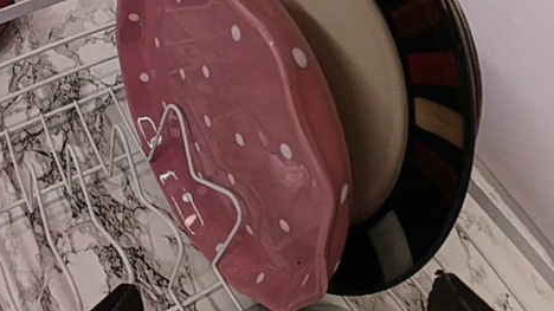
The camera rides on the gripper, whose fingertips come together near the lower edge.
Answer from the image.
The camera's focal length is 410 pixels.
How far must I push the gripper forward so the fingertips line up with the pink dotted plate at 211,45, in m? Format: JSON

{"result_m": 0.11}

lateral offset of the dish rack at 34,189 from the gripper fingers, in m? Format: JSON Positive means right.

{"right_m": -0.18}

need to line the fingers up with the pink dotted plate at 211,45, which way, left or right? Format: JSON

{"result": "left"}

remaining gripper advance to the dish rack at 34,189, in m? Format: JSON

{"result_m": 0.14}

